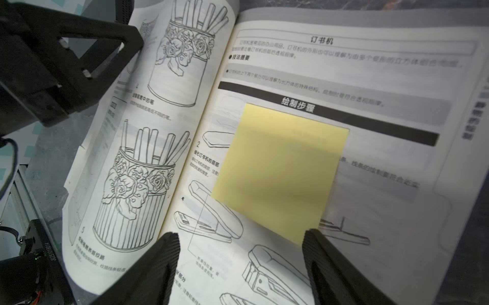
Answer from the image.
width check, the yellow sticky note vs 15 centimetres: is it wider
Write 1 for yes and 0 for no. 0
